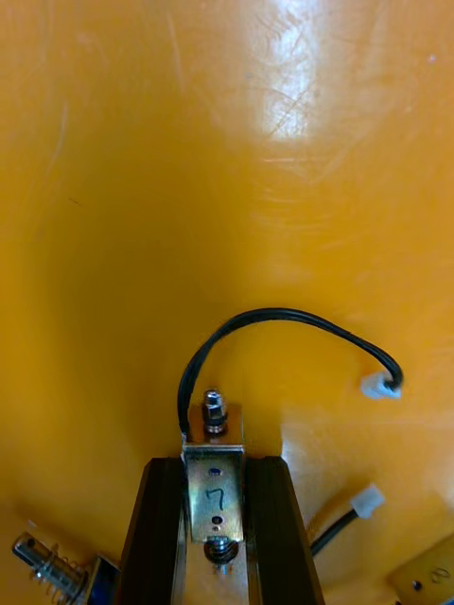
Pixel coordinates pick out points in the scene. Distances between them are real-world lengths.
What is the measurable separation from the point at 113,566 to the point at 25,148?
4.62 inches

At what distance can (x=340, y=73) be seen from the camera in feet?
0.236

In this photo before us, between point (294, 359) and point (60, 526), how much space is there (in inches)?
3.34

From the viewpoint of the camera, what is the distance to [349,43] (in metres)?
0.070

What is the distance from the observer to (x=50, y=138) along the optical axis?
7.4 centimetres

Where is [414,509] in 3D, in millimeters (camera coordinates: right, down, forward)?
(59, 65, 111)

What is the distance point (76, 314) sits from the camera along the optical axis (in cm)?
8.7

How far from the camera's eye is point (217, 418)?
9.2cm

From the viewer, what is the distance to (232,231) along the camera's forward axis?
0.267ft

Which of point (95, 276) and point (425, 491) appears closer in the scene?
point (95, 276)

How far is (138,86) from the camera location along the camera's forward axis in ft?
0.235

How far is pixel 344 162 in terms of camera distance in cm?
7.7

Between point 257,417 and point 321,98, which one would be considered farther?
point 257,417

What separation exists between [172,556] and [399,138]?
94 millimetres

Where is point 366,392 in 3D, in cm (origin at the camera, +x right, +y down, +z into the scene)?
(3.9, 2.6, 9.7)

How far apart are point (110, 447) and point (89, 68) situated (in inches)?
3.52

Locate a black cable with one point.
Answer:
(274, 315)
